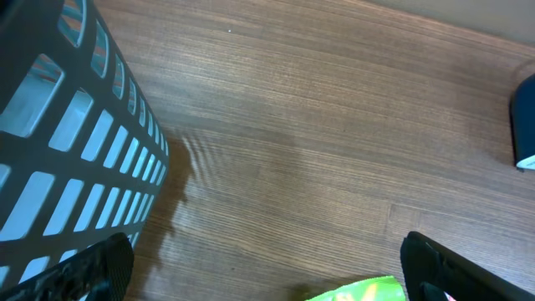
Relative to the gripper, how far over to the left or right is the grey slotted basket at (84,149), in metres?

0.089 to the left

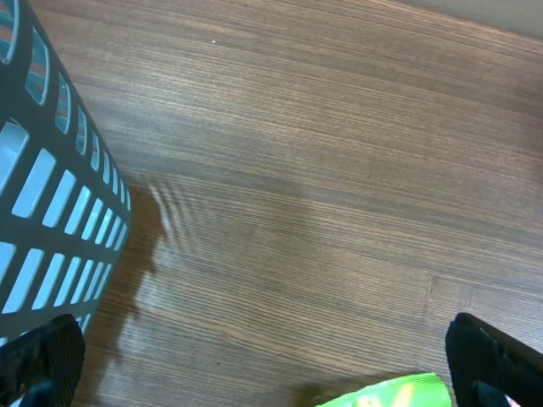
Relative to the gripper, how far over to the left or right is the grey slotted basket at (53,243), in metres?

0.102 to the left

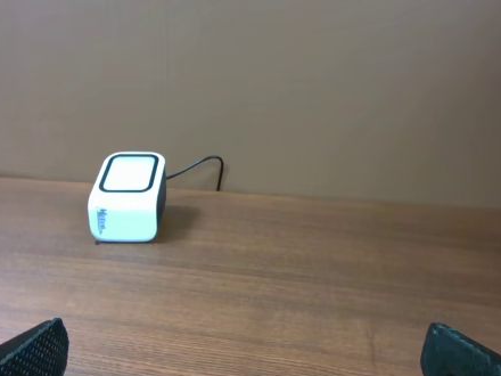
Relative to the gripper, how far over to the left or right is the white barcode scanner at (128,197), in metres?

0.154 to the left

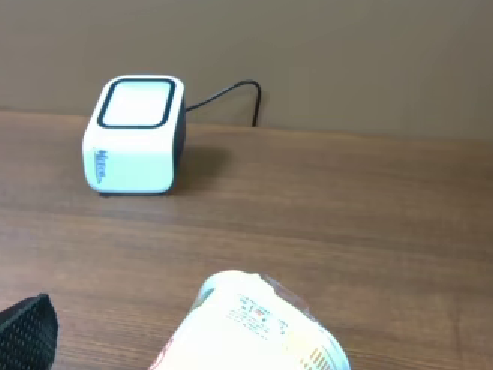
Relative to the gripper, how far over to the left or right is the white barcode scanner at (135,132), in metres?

0.156 to the left

